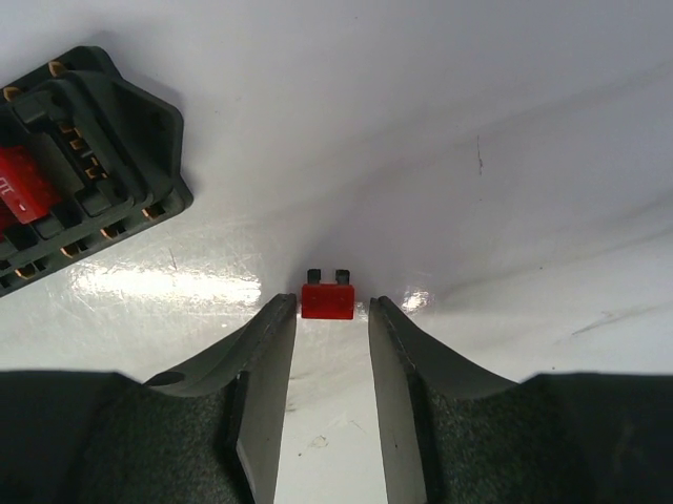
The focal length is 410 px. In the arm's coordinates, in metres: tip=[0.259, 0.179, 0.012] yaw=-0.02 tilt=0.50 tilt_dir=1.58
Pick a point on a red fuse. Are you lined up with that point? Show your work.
Red fuse: pixel (26, 193)
Spot straight below the gripper: (323, 304)
Offset right in the image ≈ -0.069 m
Offset up in the image ≈ 0.050 m
Image right, in the arm's axes = (cos(yaw), sin(yaw)) = (cos(-0.02), sin(-0.02)) = (1.000, -0.020)
Image up, in the arm's axes = (-sin(yaw), cos(yaw)) = (0.020, 1.000)
Move = offset right × image right + offset up × image up = -0.069 × (1.000, -0.020) + 0.050 × (0.020, 1.000) = (-0.068, 0.051) m
New position = tip + move = (0.259, 0.179) + (-0.068, 0.051) = (0.191, 0.230) m
Distance to move = √((-0.068)² + 0.051²) = 0.085 m
Lined up (within 0.02 m)? 0.085 ≥ 0.02, so no
